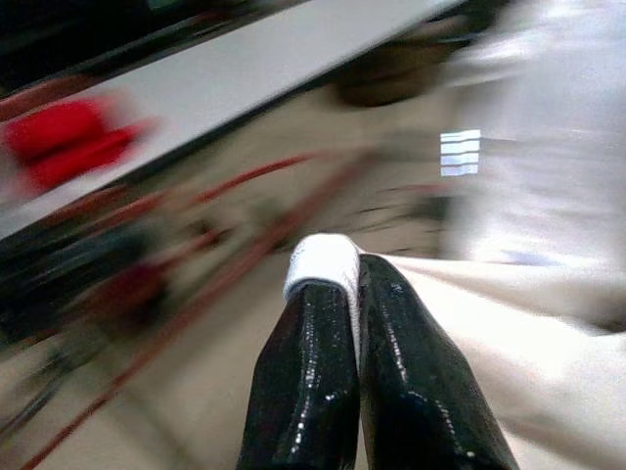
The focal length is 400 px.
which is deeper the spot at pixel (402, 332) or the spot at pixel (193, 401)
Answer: the spot at pixel (193, 401)
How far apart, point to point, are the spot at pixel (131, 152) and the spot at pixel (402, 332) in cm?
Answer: about 59.9 centimeters
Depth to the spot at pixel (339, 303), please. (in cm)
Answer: about 7.1 centimeters
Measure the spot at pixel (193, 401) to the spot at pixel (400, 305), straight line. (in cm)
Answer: about 87.2 centimeters
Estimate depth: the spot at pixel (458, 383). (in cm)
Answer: about 6.0 centimeters
